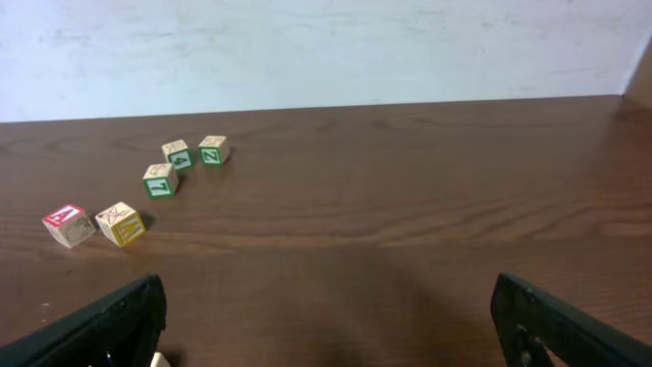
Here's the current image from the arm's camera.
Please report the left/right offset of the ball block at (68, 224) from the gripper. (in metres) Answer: Left 0.261 m.
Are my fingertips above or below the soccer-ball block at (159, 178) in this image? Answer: Below.
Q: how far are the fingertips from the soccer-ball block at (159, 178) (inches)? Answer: 14.1 in.
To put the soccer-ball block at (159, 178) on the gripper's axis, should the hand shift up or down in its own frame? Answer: Down.
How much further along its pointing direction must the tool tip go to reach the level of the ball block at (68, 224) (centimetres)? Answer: 21.2 cm.
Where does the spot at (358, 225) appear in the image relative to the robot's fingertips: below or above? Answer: Above.
